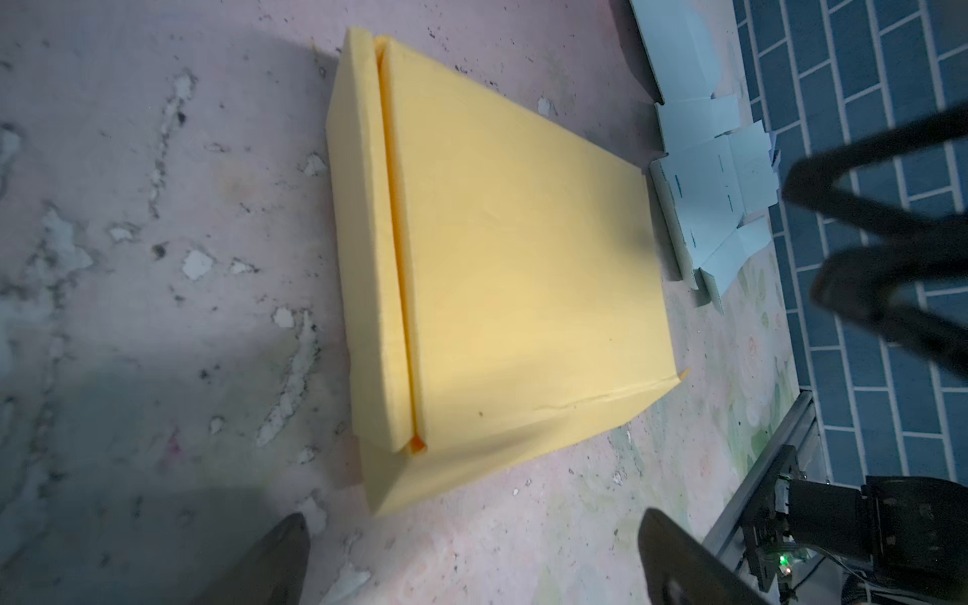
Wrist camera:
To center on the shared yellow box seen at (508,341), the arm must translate right.
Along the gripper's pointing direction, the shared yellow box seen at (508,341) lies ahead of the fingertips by 3.2 cm.
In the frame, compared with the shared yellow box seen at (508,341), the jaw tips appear lower.
